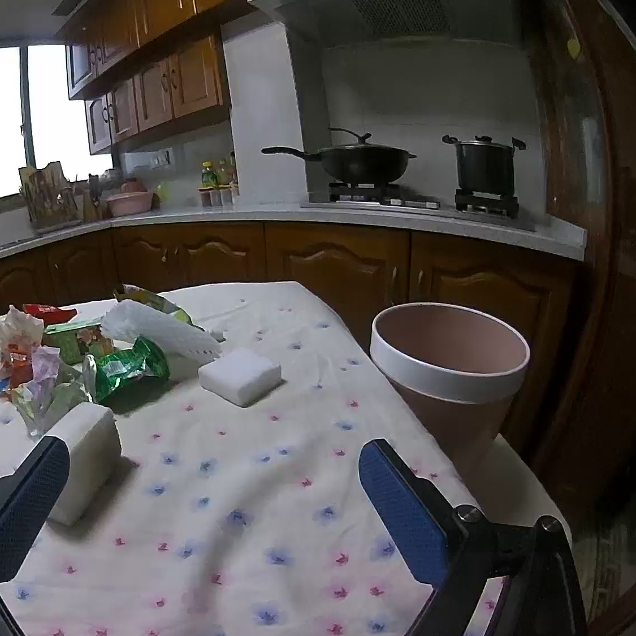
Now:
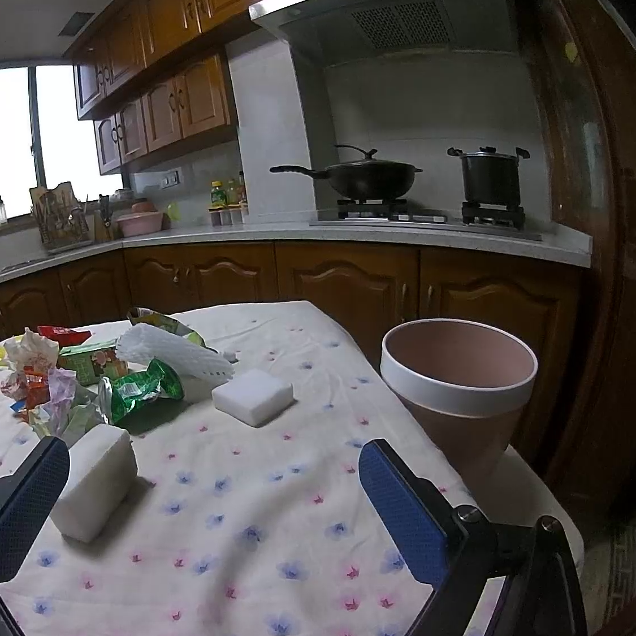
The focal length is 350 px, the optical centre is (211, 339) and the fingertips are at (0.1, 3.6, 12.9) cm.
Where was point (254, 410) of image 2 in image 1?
[241, 389]
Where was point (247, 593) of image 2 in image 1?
[233, 580]
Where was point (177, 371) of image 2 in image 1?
[163, 349]
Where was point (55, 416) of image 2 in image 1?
[38, 395]
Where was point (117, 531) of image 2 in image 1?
[100, 513]
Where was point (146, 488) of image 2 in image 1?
[130, 468]
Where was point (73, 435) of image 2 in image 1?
[56, 413]
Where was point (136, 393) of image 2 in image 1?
[121, 371]
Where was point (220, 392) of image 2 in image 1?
[207, 371]
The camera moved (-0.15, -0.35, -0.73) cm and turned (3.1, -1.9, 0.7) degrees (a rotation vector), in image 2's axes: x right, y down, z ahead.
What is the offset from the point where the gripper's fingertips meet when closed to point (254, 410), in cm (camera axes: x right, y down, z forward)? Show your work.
Same point in image 1: (241, 389)
Lens distortion: small
Corrected for the turn = (241, 389) rotated by (-3.1, 1.9, -0.7) degrees = (254, 408)
Parallax in y = 408 - 410 = -2 px, too small to triangulate
Depth by eye ≈ 29.5 cm
Right of the camera = (x - centre x) · depth / focal length = (254 - 211) · 29.5 / 350 = 3.6 cm
Down from the camera = (y - centre y) · depth / focal length = (410 - 339) · 29.5 / 350 = 6.0 cm
From the fingertips = (right, down, depth) - fingertips = (3.6, 6.0, 29.5) - (0.1, 3.6, 12.9) = (3.5, 2.4, 16.6) cm
Between the fingers? no
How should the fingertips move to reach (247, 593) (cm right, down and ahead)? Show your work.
Same point in image 1: (233, 580)
Lens distortion: too large to triangulate
Depth by eye ≈ 14.8 cm
Right of the camera ≈ 1.9 cm
Down from the camera ≈ 13.4 cm
From the fingertips = (right, down, depth) - fingertips = (1.9, 13.4, 14.8) - (0.1, 3.6, 12.9) = (1.8, 9.8, 1.9) cm
Between the fingers? no
